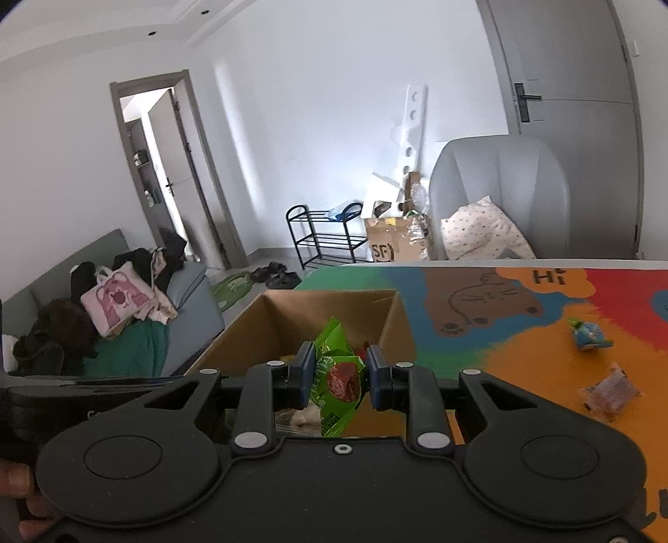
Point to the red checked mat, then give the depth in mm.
no red checked mat visible
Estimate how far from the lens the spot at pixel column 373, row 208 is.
about 1857 millimetres
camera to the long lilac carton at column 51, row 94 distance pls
no long lilac carton in this image
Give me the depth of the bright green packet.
about 122 millimetres
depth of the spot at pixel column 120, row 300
about 1340 millimetres
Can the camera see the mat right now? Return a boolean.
true
